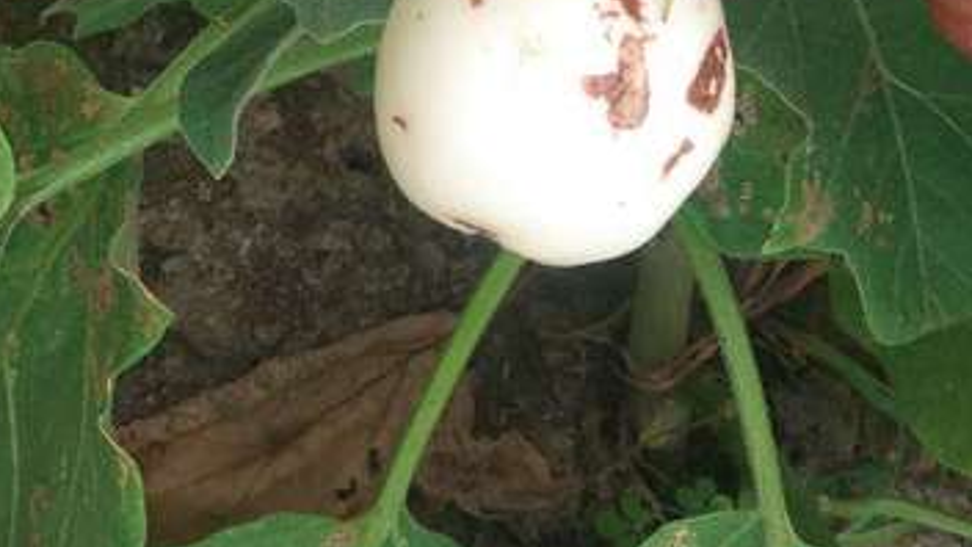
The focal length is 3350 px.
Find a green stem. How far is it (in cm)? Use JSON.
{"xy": [412, 451], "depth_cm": 62.8}
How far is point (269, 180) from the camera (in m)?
0.735
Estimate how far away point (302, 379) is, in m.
0.719
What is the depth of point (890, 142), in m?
0.558
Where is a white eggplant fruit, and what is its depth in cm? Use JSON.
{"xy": [559, 59], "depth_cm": 47.1}
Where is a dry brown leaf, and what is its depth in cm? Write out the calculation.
Position in the image: (324, 440)
Edges: (131, 451), (539, 451)
Span in the image = 539 - 131 = 408 px
Actual span ≈ 8.7 cm
Distance from the camera = focal length · actual span / span in the image = 3350 · 8.7 / 408 = 71.4 cm
